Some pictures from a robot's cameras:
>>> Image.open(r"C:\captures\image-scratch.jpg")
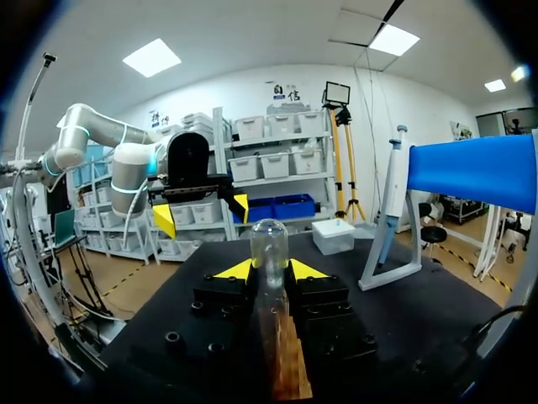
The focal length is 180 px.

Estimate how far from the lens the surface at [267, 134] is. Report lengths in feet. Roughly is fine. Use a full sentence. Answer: The camera sees the surface at [267, 134] at a depth of 6 feet.
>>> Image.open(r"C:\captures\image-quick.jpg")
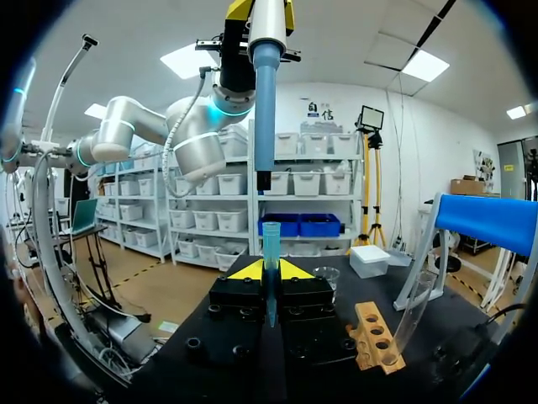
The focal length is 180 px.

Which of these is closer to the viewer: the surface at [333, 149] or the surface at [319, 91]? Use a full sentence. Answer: The surface at [333, 149] and the surface at [319, 91] differ in depth, and the closer of them is the surface at [333, 149].
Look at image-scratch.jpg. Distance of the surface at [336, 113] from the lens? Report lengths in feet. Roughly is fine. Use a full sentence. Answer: The photo places the surface at [336, 113] at a depth of 6 feet.
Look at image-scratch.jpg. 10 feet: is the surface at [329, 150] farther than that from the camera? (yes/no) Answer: No
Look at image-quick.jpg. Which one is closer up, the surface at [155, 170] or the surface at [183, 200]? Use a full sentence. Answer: Of the surface at [155, 170] and the surface at [183, 200], the lower depth value goes to the surface at [155, 170].
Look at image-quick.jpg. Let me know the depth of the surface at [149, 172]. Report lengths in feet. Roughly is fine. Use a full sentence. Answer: From where the picture was taken, the surface at [149, 172] is about 8 feet away.
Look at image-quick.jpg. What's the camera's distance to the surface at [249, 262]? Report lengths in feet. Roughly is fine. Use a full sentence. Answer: Looking through the camera, the surface at [249, 262] is about 2 feet away.
